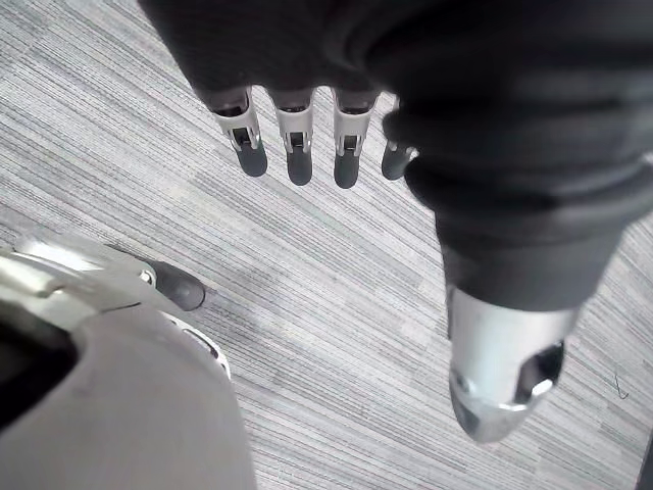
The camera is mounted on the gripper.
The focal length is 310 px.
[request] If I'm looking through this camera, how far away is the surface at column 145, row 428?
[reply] 13.0 cm.
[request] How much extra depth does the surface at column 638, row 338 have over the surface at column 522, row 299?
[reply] 87.4 cm.
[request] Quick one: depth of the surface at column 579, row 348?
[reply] 84.5 cm.
